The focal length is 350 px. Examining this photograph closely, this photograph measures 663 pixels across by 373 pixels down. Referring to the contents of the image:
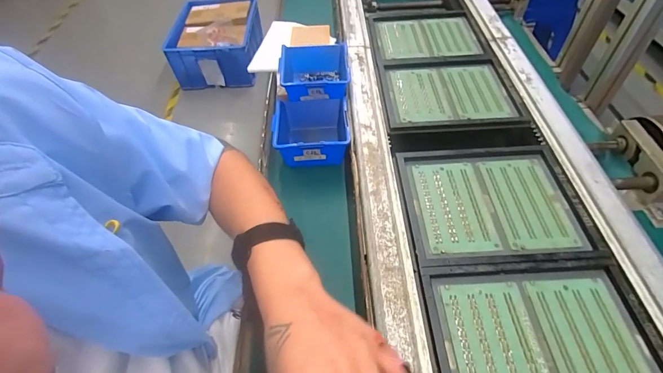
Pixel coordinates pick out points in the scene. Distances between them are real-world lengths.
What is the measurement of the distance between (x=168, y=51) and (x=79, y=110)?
1583mm

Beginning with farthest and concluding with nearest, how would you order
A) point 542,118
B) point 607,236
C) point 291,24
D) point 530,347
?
point 291,24 > point 542,118 > point 607,236 > point 530,347

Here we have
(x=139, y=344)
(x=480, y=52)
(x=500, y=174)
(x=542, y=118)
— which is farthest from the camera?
(x=480, y=52)

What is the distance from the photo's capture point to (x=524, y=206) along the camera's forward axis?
0.46 meters

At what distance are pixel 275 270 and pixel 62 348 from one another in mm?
154

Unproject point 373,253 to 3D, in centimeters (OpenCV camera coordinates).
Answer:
(5.0, 7.9, 41.3)

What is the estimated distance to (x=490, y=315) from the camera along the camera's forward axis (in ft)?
1.22

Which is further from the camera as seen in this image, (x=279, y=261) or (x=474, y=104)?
(x=474, y=104)

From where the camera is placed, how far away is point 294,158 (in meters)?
0.56

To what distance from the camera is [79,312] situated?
0.770 feet

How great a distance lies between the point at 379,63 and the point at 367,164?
25.6 centimetres

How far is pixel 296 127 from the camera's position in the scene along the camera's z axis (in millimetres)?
641

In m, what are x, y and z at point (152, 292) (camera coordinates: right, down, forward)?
(-0.139, 0.083, 0.271)

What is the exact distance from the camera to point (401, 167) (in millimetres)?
502

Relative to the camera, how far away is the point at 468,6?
74.6 centimetres

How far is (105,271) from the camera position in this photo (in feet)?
0.79

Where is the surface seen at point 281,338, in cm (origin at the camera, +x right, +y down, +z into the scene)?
(-3.7, 11.2, 25.7)

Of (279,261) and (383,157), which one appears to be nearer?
(279,261)

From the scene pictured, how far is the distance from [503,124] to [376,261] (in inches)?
12.57

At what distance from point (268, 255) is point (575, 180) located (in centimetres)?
41.5

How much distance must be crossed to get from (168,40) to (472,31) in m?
1.56

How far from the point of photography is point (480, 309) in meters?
0.38

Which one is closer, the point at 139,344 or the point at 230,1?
the point at 139,344
